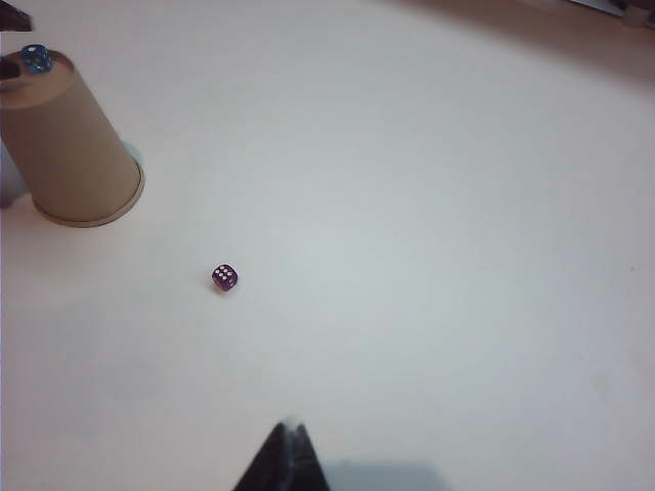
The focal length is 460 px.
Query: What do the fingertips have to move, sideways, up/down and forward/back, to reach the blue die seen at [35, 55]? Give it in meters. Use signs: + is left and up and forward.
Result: 0.165, 0.035, 0.216
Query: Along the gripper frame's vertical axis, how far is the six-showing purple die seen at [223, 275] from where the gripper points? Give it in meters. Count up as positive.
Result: -0.087
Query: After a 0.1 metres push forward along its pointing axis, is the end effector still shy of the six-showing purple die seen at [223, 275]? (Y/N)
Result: Y.
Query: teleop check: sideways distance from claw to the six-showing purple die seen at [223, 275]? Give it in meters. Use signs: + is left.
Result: 0.063
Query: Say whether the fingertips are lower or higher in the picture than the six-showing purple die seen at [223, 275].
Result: Lower.
